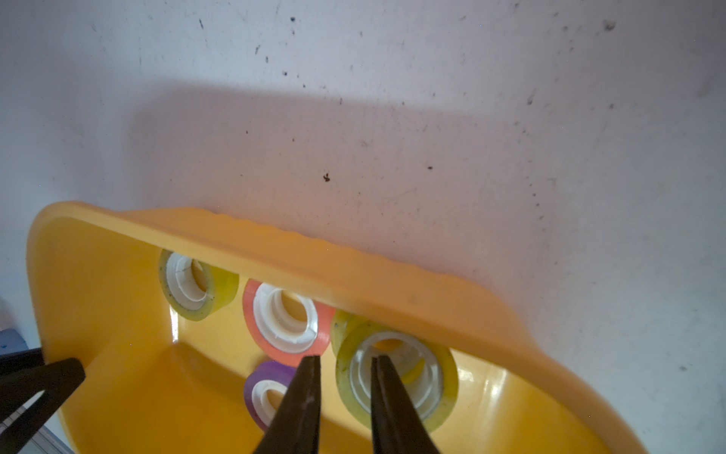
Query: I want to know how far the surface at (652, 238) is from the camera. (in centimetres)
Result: About 9.3 centimetres
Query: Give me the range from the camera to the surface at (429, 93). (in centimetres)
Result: About 10.8 centimetres
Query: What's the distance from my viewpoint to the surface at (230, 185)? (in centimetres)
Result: About 15.2 centimetres
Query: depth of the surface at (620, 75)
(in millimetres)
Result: About 87 millimetres
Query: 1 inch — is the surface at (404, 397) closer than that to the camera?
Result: No
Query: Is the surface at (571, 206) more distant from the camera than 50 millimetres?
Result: Yes
